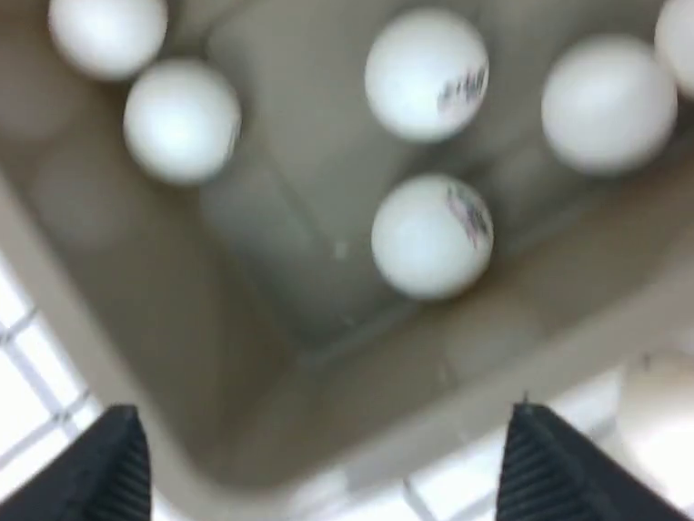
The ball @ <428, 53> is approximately 4 centimetres in width.
